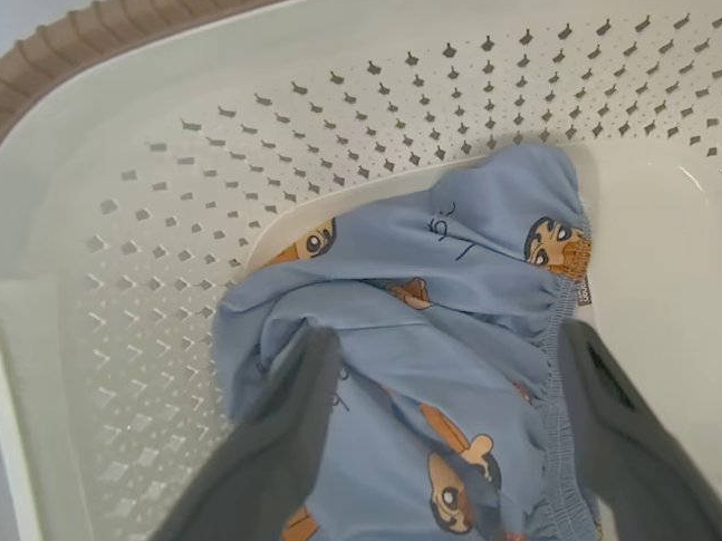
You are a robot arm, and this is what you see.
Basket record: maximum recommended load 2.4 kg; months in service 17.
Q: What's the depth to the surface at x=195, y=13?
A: 13.2 cm
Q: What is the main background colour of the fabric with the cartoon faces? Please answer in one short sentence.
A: The main background colour of the fabric is blue.
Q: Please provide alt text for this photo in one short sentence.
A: A crumpled blue garment printed with cartoon faces lies in a pale perforated basket between two dark gripper fingers.
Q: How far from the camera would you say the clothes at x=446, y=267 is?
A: 21.2 cm
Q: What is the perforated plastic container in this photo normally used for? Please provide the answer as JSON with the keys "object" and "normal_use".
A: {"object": "perforated plastic basket", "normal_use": "holding and carrying items such as laundry"}
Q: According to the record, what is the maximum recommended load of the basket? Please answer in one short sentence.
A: The maximum recommended load of the basket is 2.4 kg.
